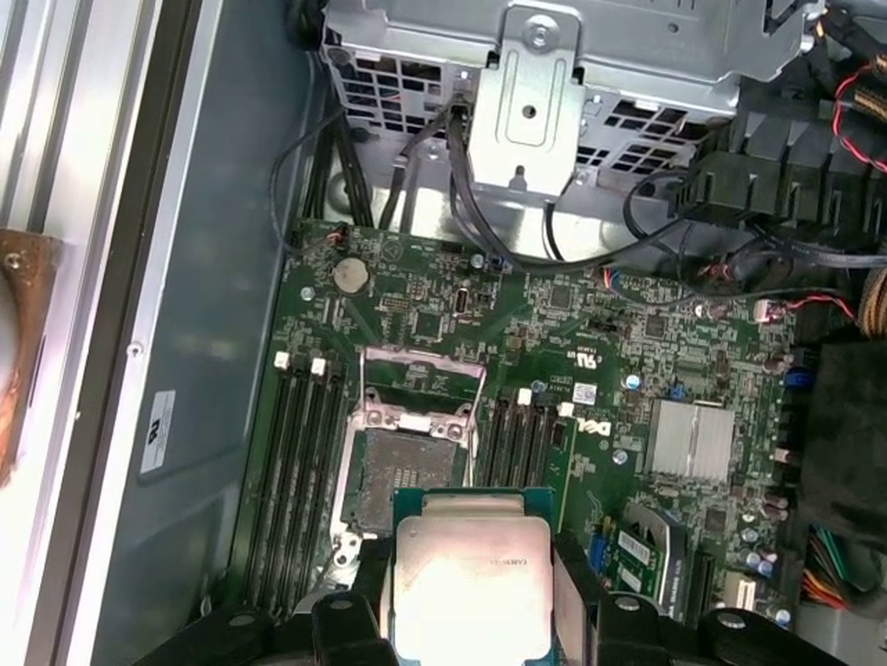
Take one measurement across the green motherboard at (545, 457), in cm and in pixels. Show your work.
Physical span ~ 29.8 cm
Opposite edges: (258, 409), (764, 494)
Span in the image = sqrt((764 - 258)**2 + (494 - 409)**2) = 513 px
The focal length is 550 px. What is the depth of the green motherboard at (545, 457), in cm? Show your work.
Distance = focal length * physical span / span in the image = 550 * 29.8 / 513 = 31.9 cm
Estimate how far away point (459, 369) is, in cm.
31.9
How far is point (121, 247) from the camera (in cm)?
16.8
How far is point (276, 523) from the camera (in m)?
0.309
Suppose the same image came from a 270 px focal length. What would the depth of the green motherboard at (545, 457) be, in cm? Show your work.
Distance = focal length * physical span / span in the image = 270 * 29.8 / 513 = 15.7 cm
